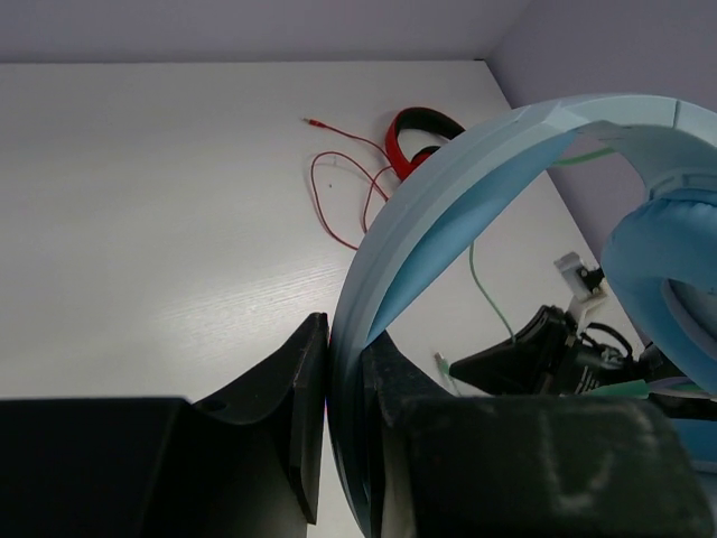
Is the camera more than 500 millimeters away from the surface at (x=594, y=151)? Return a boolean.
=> true
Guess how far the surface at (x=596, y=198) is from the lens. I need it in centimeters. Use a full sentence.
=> The surface at (x=596, y=198) sits 81.0 centimeters from the camera.
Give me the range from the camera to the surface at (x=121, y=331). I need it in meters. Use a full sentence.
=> The distance from the camera to the surface at (x=121, y=331) is 0.452 meters.
